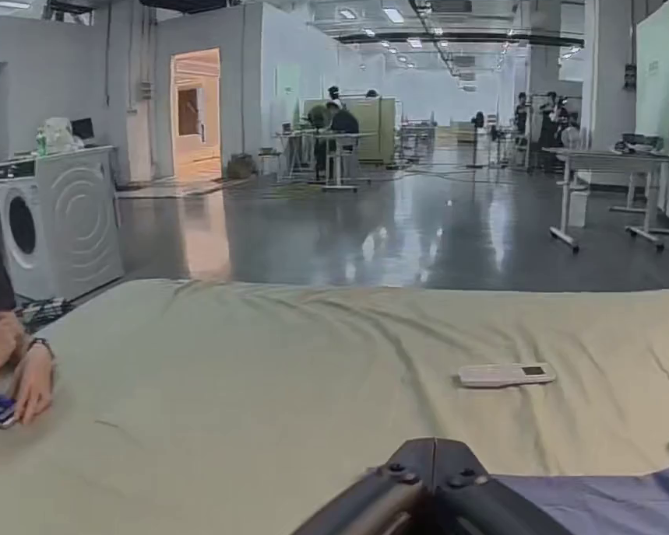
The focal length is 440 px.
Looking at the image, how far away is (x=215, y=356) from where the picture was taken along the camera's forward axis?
82.8cm

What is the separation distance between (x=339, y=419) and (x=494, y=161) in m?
6.323

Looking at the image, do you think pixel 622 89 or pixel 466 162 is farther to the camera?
pixel 466 162

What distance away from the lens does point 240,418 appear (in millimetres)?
639

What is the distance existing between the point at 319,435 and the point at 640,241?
3.459m

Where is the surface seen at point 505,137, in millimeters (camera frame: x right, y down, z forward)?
(2559, -2020, 6203)

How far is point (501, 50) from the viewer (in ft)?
20.178

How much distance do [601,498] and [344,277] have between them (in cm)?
234.4

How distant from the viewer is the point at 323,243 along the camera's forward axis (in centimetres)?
351.6

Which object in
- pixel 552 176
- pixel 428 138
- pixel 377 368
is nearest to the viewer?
pixel 377 368

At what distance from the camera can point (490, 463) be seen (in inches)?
19.46

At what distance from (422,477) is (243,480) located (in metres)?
0.497

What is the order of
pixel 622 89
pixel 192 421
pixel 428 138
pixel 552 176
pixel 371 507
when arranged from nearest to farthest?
1. pixel 371 507
2. pixel 192 421
3. pixel 622 89
4. pixel 552 176
5. pixel 428 138

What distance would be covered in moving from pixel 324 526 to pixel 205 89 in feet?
26.768

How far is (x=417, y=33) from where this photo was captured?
252.76 inches

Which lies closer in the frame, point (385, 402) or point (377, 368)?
point (385, 402)

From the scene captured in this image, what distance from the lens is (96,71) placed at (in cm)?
653.5

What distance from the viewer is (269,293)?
3.693ft

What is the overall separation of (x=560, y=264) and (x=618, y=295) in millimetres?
1883

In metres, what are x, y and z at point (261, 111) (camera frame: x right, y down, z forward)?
(-1.248, -2.446, 6.817)

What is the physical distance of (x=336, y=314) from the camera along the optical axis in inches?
38.32

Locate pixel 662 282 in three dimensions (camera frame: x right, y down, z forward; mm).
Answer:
(1945, 110, 2145)

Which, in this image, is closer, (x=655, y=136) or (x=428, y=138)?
(x=655, y=136)
